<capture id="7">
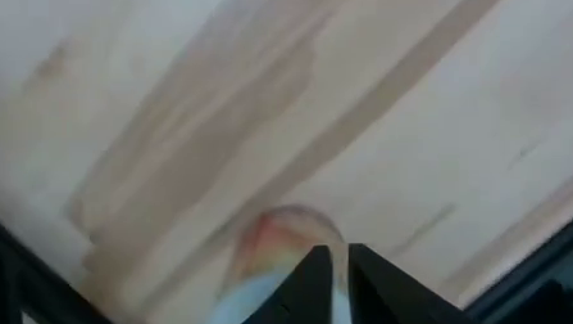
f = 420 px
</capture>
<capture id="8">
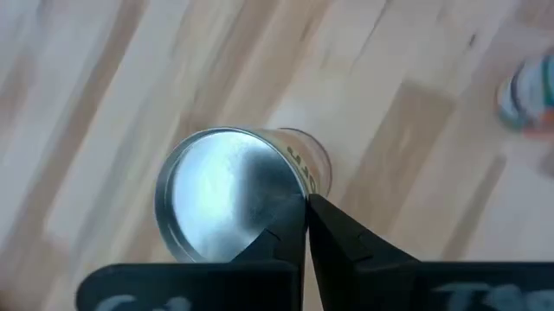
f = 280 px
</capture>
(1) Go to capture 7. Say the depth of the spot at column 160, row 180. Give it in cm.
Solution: 24.4 centimeters
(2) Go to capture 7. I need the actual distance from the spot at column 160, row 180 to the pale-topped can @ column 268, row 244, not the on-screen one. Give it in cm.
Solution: 7.4 centimeters
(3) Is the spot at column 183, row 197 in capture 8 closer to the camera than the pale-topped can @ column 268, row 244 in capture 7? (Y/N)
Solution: Y
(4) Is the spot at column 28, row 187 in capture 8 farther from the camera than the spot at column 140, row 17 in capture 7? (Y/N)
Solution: Y
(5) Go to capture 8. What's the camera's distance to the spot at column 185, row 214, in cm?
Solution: 12.2 centimeters
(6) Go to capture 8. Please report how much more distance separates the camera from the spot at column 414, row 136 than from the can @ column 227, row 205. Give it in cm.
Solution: 11.3 centimeters
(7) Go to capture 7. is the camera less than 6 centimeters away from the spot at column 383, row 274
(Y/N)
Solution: N
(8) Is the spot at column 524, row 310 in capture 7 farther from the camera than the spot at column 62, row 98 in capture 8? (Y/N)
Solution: N
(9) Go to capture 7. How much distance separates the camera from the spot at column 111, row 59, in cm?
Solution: 23.7 centimeters
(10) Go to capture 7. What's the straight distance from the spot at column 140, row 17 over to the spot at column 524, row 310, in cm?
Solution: 27.4 centimeters
